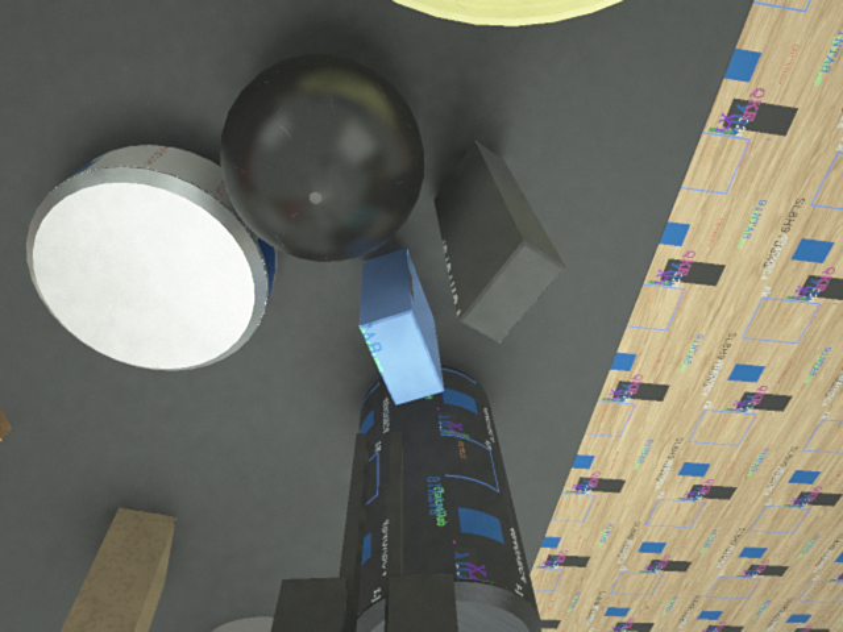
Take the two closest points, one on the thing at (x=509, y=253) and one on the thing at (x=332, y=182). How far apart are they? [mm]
14
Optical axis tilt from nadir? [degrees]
32
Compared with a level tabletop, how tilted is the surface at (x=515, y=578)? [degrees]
90
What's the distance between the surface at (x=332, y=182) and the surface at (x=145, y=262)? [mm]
88
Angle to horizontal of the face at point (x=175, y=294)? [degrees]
0
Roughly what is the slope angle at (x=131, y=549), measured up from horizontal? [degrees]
90
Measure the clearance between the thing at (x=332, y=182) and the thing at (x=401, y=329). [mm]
20
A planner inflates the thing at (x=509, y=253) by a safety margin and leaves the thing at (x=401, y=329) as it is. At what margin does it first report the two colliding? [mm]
24
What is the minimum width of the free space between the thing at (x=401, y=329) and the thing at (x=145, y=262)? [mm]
36
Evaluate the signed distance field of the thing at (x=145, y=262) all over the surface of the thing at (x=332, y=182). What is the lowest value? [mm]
6
